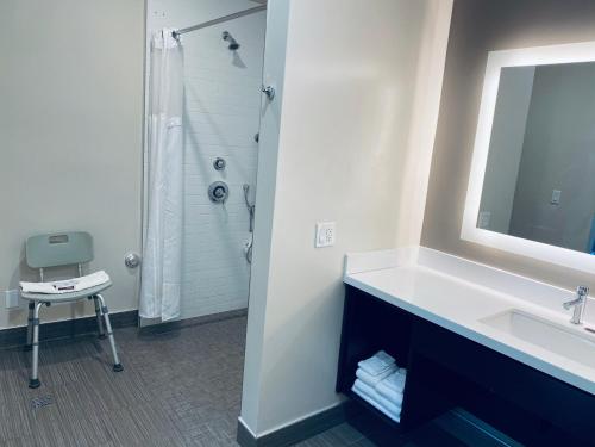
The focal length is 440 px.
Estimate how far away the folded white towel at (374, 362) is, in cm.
210.0
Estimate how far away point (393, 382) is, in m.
1.993
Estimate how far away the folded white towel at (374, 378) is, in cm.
205.3
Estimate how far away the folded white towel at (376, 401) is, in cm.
200.0
